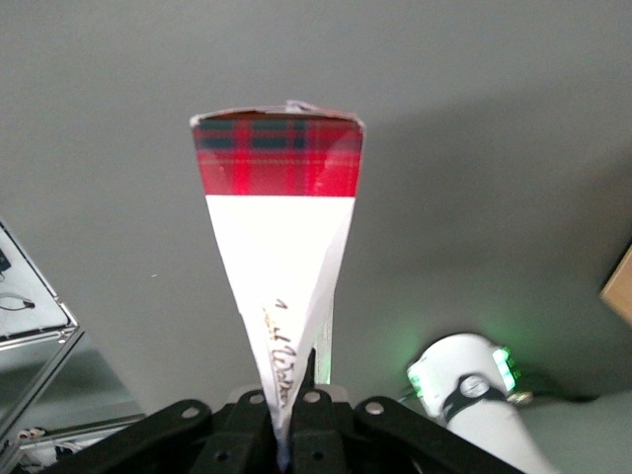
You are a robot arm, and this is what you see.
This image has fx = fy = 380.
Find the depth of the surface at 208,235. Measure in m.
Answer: Somewhere near 0.62 m.
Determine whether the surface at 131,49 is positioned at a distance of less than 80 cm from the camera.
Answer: yep
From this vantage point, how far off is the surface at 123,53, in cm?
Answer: 49 cm from the camera.
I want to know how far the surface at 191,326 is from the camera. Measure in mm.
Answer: Estimated at 712 mm.
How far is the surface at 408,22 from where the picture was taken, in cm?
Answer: Roughly 48 cm.
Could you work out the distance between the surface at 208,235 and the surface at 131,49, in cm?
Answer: Straight line: 28 cm.
